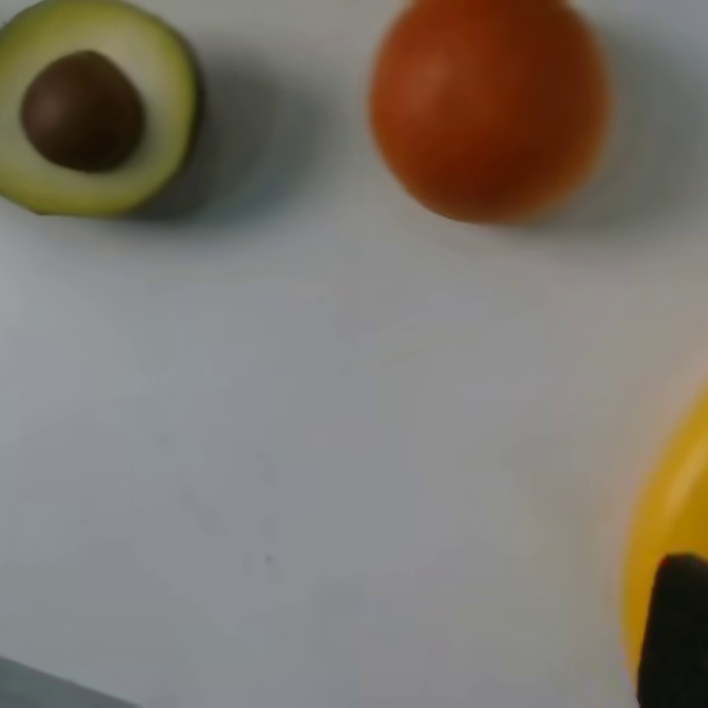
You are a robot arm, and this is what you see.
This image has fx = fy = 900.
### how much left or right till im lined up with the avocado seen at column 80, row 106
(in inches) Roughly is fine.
left: 2 inches

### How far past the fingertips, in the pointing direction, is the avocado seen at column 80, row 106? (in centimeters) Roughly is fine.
approximately 18 centimeters

